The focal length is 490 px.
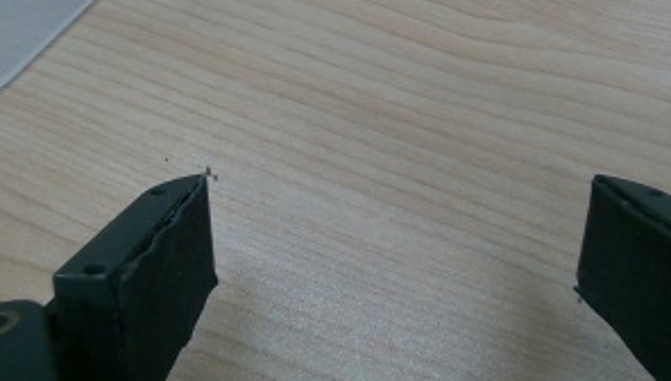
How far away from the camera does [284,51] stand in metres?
0.14

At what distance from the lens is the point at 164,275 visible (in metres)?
0.07

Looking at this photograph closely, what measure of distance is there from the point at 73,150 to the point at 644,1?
6.81 inches

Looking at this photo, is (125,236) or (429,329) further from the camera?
(429,329)

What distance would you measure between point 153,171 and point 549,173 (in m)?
0.10

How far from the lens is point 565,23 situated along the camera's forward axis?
14.5 cm

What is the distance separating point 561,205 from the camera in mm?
117

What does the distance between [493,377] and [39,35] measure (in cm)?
14.7

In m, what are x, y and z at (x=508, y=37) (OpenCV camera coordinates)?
(0.051, -0.045, 0.142)

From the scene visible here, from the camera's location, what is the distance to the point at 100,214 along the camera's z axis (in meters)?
0.12

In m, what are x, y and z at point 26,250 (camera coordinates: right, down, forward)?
(-0.068, 0.013, 0.111)

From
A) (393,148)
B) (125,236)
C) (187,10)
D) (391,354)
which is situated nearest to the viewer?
(125,236)

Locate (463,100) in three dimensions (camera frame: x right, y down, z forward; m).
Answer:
(0.035, -0.024, 0.131)

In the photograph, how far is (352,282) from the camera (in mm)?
108

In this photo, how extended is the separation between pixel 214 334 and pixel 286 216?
0.097 feet

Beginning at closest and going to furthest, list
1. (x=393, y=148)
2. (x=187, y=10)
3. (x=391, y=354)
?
(x=391, y=354) → (x=393, y=148) → (x=187, y=10)

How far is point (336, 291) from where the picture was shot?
0.351 ft

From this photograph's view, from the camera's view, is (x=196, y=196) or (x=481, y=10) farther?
(x=481, y=10)

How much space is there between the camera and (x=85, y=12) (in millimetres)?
145

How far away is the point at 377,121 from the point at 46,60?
0.304 feet

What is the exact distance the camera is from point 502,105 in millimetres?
131

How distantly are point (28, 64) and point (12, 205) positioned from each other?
43 mm
